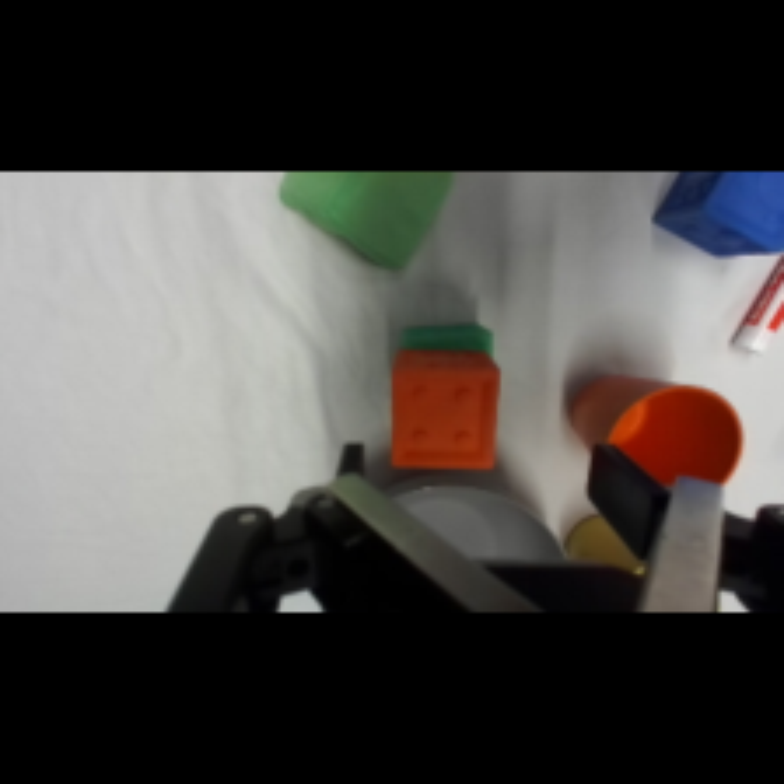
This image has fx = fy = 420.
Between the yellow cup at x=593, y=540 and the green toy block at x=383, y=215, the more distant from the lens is the yellow cup.
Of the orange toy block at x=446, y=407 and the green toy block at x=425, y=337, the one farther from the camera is the green toy block.
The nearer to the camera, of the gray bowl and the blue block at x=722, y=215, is the blue block.
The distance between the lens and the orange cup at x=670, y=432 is 306 mm.
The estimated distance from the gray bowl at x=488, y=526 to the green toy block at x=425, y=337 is 176 mm.
